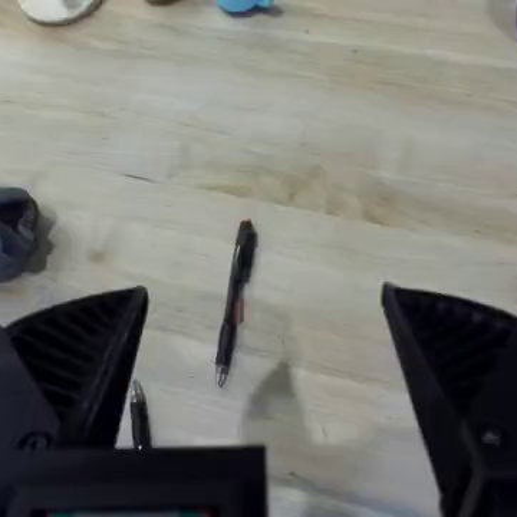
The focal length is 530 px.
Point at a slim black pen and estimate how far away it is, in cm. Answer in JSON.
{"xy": [246, 241], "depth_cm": 46.0}
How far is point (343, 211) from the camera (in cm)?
46.7
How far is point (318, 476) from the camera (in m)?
0.400
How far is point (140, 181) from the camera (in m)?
0.499
